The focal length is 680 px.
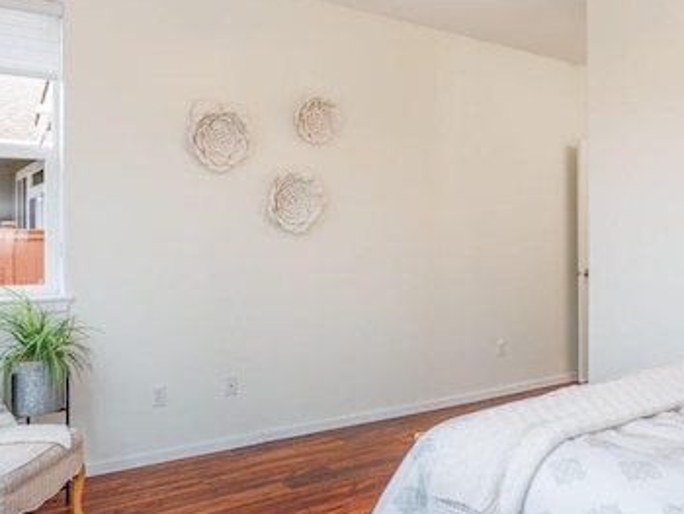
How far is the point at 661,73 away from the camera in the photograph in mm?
3306

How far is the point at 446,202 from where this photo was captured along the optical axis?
458 centimetres

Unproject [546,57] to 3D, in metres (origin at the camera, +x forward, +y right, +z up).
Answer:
(4.97, 1.56, 1.52)

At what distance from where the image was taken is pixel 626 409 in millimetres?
1795

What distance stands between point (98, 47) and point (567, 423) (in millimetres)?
2933

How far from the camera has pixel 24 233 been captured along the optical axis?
3.53 metres

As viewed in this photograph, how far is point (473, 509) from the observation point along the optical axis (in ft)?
5.14

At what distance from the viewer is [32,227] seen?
355 centimetres

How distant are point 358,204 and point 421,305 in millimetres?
824

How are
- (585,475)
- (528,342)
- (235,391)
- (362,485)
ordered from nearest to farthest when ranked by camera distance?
(585,475) → (362,485) → (235,391) → (528,342)

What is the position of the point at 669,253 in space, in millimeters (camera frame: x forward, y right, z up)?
(3310, 1695, 20)

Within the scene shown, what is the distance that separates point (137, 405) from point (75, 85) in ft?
5.33

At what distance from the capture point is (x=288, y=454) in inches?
148

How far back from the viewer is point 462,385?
4.71m

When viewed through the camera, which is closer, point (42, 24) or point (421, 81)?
point (42, 24)

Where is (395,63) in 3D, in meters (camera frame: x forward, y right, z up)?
(4.37, 0.36, 1.26)

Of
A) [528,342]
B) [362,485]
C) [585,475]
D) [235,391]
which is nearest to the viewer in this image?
[585,475]

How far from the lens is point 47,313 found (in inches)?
135

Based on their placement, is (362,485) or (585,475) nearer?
(585,475)

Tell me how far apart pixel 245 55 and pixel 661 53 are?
2.25 metres

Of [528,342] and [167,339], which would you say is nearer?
[167,339]

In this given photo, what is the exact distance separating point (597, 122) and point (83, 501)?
3196 mm

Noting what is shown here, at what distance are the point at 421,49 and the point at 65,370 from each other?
2840 mm
